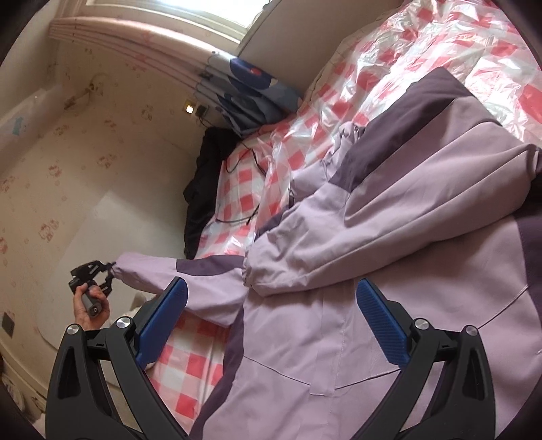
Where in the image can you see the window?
[169, 10]

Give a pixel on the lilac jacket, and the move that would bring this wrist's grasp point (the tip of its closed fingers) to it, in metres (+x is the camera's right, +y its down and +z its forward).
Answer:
[389,237], offset (0.103, -0.023, 0.030)

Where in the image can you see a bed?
(423, 44)

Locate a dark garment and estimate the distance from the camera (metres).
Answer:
(200, 196), 0.843 metres

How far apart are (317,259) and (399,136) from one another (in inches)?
6.84

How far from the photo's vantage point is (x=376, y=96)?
36.6 centimetres

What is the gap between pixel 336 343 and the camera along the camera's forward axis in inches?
7.12

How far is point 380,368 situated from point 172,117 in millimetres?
1445

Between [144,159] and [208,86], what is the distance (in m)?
0.61

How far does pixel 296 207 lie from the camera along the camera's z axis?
38.5cm

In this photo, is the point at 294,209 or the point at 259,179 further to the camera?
the point at 259,179

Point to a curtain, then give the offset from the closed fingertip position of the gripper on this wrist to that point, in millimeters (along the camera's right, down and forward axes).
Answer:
(250, 88), offset (-87, -633, 662)

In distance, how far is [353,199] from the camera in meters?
0.25

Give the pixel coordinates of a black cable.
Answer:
(258,166)

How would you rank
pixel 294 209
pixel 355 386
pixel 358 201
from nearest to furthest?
pixel 355 386 → pixel 358 201 → pixel 294 209

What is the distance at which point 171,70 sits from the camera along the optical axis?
0.75 metres

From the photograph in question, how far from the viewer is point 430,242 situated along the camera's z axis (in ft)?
0.45

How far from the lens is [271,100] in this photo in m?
0.82

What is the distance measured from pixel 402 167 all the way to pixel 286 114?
82.2cm

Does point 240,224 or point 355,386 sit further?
point 240,224

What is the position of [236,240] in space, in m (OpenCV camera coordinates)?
(-0.105, 0.058, 0.658)

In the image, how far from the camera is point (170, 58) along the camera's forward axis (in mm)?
698

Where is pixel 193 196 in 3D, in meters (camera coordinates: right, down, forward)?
(-0.338, -0.113, 0.880)
